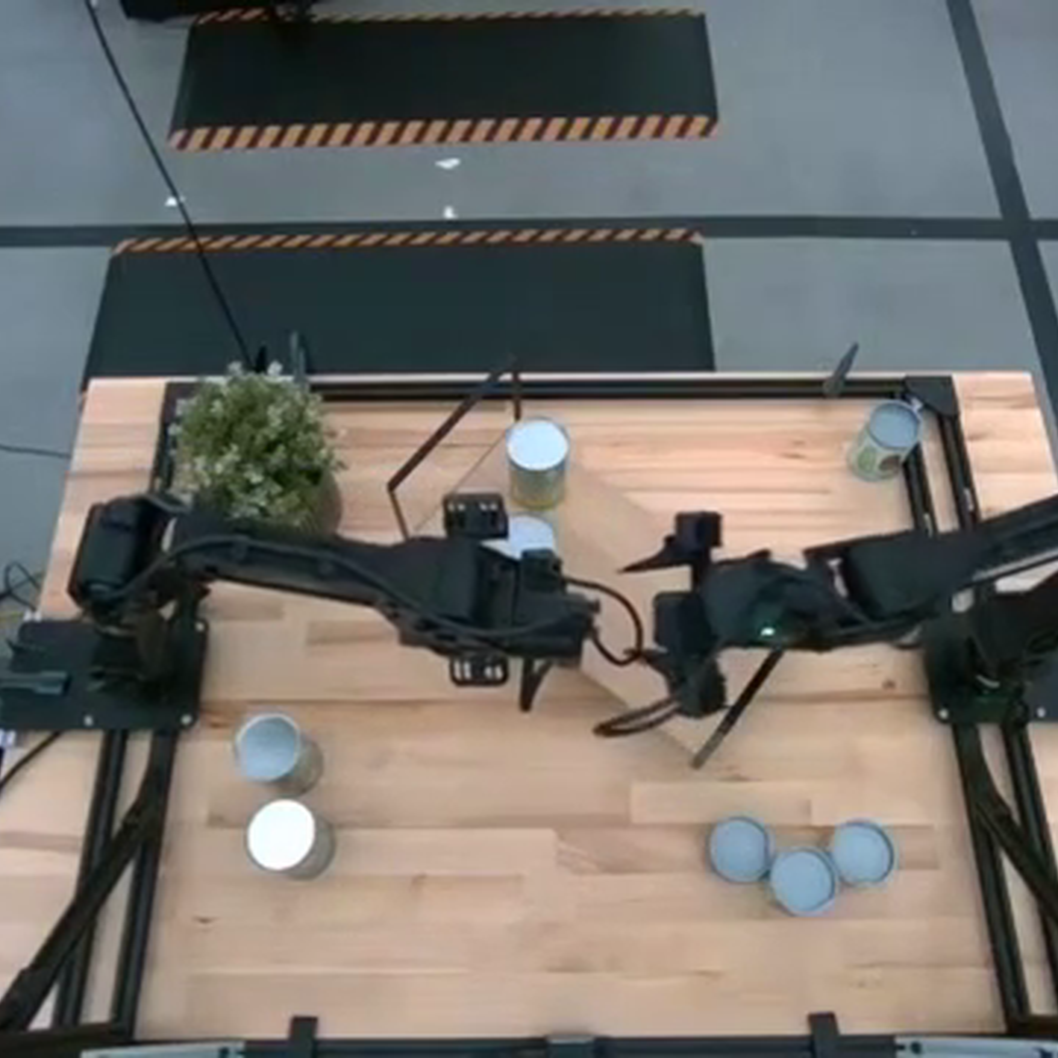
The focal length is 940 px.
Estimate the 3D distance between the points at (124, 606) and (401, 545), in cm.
20.5
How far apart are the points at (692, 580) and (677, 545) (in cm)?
3.5
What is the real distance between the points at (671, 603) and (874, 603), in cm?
15.7
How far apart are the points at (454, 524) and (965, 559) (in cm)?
42.7
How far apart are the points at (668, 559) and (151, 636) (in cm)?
50.4
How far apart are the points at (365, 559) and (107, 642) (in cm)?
32.5
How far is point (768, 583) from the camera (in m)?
0.696
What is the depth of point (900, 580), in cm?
71.2
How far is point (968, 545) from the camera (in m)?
0.704
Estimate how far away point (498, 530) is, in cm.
84.8
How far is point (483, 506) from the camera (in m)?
0.845
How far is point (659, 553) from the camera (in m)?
0.850
